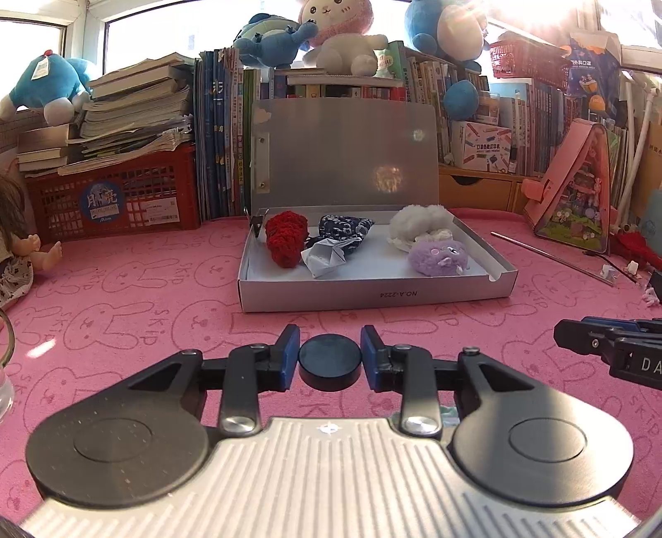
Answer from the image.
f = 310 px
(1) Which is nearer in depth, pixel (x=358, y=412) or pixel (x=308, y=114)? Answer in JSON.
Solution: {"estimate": "pixel (x=358, y=412)"}
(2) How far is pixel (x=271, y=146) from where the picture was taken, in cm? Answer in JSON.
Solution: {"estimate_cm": 46.3}
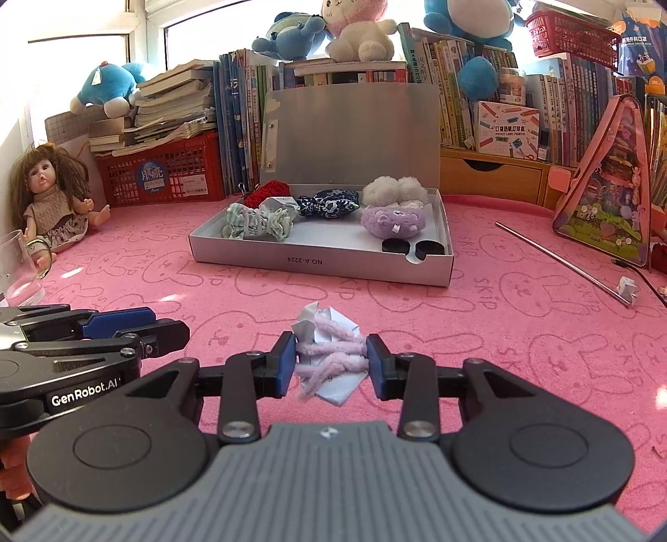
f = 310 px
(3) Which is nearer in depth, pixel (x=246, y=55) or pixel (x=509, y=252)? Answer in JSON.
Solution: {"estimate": "pixel (x=509, y=252)"}
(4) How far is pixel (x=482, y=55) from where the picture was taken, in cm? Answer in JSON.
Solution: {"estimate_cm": 41.2}
